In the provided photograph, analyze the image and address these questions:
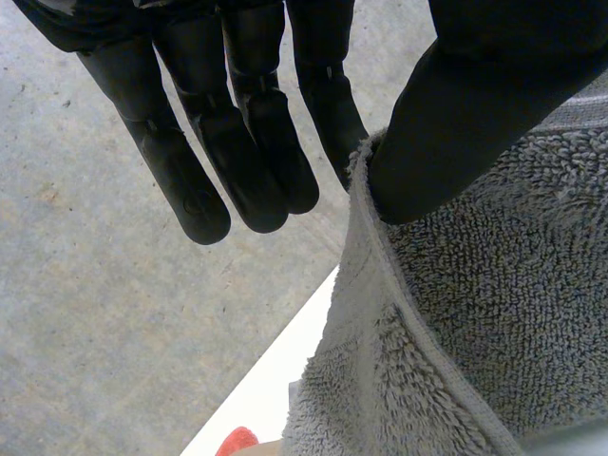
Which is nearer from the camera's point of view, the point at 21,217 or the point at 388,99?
the point at 21,217

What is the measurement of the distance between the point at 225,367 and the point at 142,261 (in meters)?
0.216

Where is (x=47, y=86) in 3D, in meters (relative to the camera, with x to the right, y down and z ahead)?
(-0.385, -0.216, 0.553)

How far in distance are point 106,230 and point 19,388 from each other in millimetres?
249

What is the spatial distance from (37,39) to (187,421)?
627 mm

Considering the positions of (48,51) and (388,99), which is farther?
(388,99)

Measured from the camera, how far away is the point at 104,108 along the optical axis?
57.5 centimetres

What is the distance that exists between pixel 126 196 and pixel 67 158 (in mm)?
99

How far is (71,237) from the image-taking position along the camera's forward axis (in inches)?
21.72

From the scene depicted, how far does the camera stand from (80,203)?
55.8cm

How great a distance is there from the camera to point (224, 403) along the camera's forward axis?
596 millimetres

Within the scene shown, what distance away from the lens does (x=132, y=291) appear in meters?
0.573

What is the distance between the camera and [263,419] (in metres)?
0.446

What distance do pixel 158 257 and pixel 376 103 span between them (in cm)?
48.9

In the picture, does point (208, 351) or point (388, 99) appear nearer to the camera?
point (208, 351)

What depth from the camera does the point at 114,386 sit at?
1.832ft

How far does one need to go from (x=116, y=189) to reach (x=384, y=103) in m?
0.507

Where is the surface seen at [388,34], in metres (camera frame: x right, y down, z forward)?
(0.165, -0.391, 0.737)

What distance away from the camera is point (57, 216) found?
21.56 inches

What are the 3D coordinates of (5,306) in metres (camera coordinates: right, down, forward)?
(-0.424, 0.106, 0.523)

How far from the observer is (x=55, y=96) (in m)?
0.555
